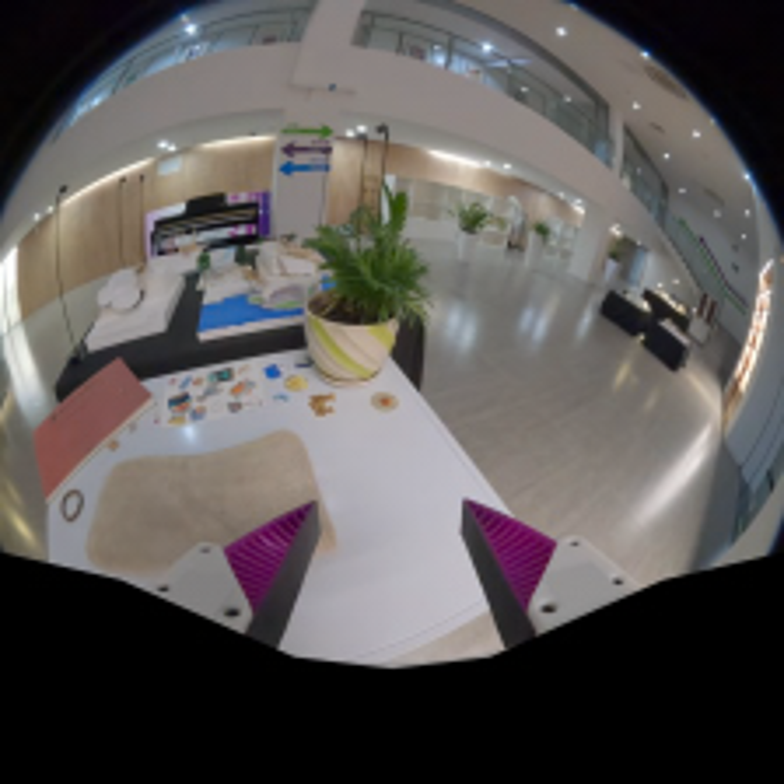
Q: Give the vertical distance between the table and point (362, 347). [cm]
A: Its height is 10.6 centimetres.
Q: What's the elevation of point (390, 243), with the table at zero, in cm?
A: It's 27.0 centimetres up.
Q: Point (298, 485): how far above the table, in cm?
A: It's 2.2 centimetres up.
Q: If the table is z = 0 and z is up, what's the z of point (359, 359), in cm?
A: Its height is 7.9 centimetres.
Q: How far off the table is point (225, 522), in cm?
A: Its height is 1.7 centimetres.
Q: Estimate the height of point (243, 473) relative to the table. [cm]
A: It's 1.8 centimetres up.
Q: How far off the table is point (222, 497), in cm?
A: Its height is 1.8 centimetres.
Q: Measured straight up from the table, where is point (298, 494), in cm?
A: It's 2.1 centimetres up.
